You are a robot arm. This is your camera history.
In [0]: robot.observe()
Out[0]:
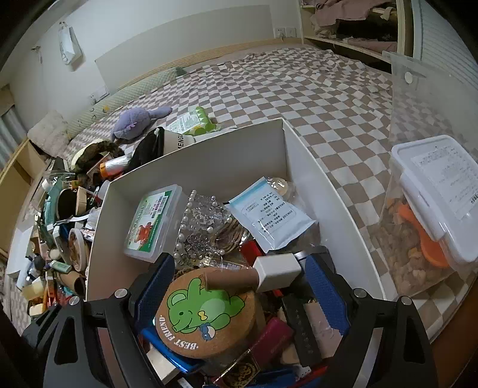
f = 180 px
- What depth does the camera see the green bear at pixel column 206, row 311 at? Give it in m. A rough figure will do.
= 0.13
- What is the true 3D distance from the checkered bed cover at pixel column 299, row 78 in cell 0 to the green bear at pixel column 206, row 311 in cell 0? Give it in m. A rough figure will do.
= 0.71
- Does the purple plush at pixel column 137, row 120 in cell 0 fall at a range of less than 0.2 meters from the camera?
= nope
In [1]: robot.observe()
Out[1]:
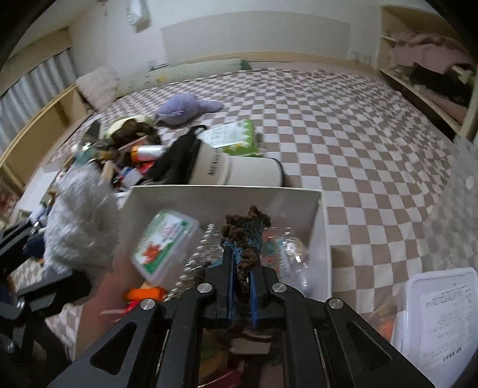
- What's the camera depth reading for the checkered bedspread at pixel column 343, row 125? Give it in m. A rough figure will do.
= 0.44
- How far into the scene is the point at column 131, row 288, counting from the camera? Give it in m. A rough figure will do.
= 0.22
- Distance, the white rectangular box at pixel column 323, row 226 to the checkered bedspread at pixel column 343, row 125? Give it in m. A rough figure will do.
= 0.43
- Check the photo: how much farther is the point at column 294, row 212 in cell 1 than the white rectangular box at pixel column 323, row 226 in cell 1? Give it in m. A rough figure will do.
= 0.05
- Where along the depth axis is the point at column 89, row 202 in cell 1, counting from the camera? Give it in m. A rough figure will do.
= 0.06
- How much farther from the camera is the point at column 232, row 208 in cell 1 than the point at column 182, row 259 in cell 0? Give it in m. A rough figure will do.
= 0.05
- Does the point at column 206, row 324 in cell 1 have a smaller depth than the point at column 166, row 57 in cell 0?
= yep
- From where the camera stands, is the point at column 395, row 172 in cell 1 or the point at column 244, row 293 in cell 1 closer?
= point at column 244, row 293 in cell 1
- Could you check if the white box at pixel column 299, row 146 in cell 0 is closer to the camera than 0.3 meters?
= yep
